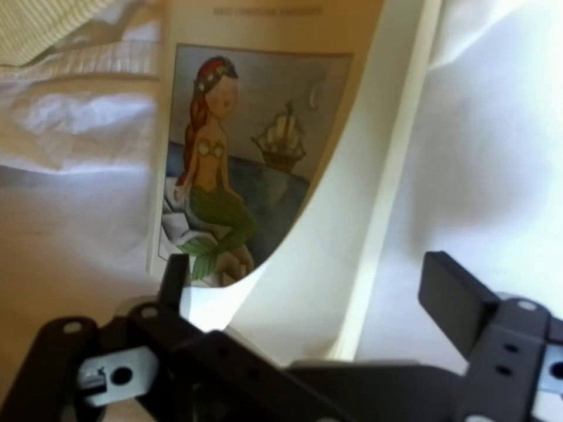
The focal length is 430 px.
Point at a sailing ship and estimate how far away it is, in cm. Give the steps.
Pixel: (278, 142)
Edges: (264, 161), (301, 125)
Size in the image = √((301 - 264)² + (161 - 125)²) = 52 px
Actual size ≈ 2.1 cm
Distance from the camera = focal length × actual size / size in the image = 430 × 2.1 / 52 = 17.4 cm
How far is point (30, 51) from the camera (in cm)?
34.6
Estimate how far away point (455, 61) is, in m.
0.15
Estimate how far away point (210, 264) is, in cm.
20.7
